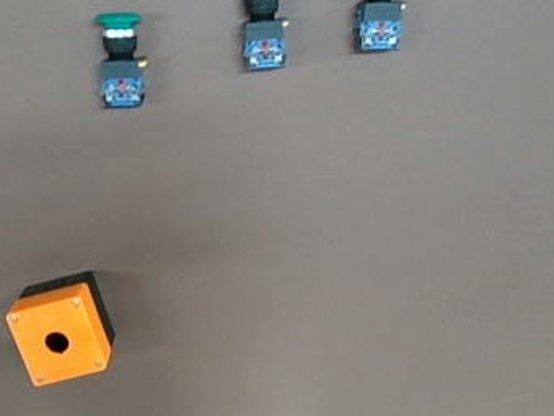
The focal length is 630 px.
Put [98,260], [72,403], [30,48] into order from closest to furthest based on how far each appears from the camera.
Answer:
1. [30,48]
2. [98,260]
3. [72,403]

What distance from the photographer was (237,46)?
0.562m

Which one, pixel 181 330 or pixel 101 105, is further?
pixel 181 330

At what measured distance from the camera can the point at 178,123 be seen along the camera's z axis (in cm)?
57.6

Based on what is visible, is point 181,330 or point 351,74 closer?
point 351,74

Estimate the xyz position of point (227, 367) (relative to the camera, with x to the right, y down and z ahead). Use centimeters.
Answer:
(-5.2, 16.7, 65.3)

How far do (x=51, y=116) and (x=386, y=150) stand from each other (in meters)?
0.312

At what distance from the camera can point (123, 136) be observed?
575 millimetres

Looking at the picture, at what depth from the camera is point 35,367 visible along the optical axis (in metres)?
0.564

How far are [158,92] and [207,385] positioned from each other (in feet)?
1.009

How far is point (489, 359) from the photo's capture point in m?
0.679

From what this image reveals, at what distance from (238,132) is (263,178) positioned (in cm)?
4.9

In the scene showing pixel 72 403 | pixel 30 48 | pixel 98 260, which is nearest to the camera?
pixel 30 48

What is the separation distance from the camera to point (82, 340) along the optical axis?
562 mm

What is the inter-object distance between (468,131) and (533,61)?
3.28 inches

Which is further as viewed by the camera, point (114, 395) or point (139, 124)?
point (114, 395)

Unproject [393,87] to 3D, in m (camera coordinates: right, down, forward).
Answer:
(0.105, -0.109, 0.585)

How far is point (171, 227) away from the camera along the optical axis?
1.981 ft

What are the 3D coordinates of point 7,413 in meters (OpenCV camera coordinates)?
(-0.287, 0.218, 0.645)

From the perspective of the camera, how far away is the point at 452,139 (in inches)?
23.83

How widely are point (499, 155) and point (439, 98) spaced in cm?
8.3

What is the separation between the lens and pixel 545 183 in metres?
0.627

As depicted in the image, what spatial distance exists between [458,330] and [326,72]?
0.990 ft
